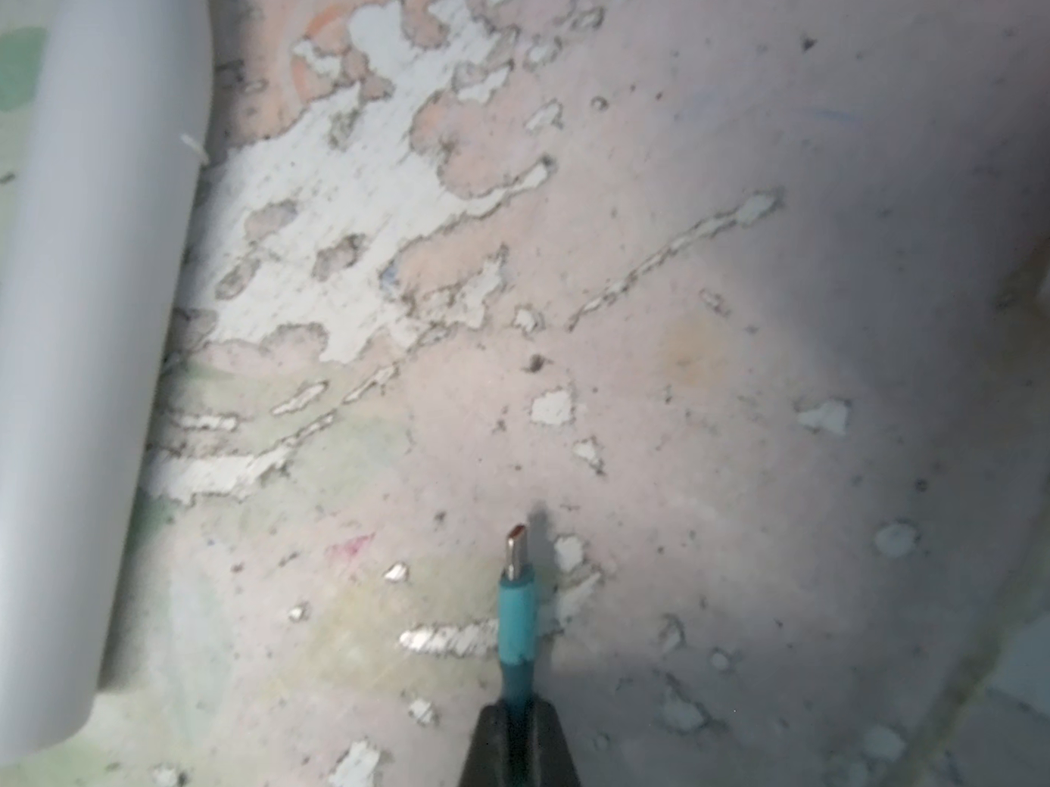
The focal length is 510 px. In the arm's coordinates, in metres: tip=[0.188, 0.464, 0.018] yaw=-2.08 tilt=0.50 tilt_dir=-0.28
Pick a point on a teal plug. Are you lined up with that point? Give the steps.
Teal plug: at (515, 601)
Going straight down, the gripper lands at: (511, 719)
Error right in the picture ≈ 0.001 m
Error up in the picture ≈ 0.022 m
Picture right, in the arm's axes = (cos(yaw), sin(yaw)) = (cos(-2.08), sin(-2.08)) = (-0.487, -0.873)
Picture up, in the arm's axes = (-sin(yaw), cos(yaw)) = (0.873, -0.487)
Move = error right × picture right + error up × picture up = 0.001 × (-0.487, -0.873) + 0.022 × (0.873, -0.487) = (0.019, -0.012) m
Target = tip + move = (0.188, 0.464) + (0.019, -0.012) = (0.207, 0.452) m
Distance to move = √(0.019² + (-0.012)²) = 0.022 m
Lined up (within 0.02 m)? 0.022 ≥ 0.02, so no
